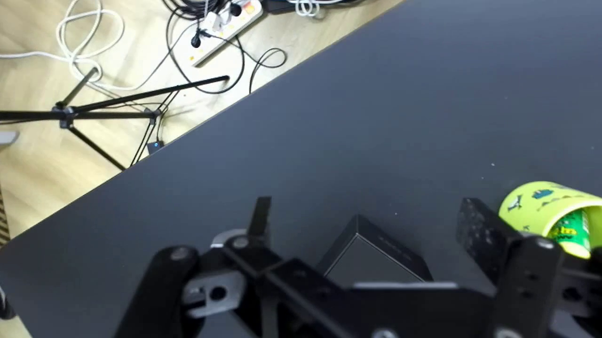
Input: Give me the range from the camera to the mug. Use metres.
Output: 0.346 m from the camera.
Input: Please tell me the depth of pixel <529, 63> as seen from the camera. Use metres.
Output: Somewhere near 0.369 m.
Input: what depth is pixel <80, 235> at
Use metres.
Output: Estimated at 0.492 m.
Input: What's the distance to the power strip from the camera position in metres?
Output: It's roughly 1.123 m from the lens.
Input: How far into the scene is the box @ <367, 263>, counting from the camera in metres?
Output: Close to 0.354 m.
